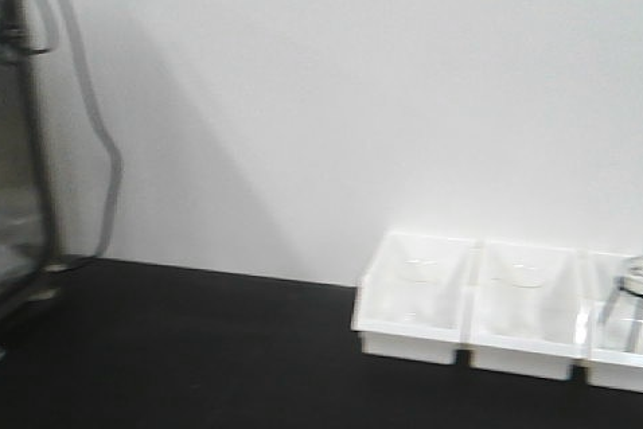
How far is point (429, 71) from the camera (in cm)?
100.9
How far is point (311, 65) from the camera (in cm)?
105.2
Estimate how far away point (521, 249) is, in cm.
106.7
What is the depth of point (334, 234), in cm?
116.2
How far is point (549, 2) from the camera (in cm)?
92.9
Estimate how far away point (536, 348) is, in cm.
89.7
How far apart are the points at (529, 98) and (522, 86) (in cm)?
2.1
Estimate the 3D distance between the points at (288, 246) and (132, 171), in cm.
32.2
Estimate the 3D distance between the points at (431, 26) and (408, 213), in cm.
29.5
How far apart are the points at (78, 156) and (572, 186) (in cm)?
88.8
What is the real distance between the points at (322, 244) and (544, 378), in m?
0.454
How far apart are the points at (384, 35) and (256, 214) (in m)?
0.382
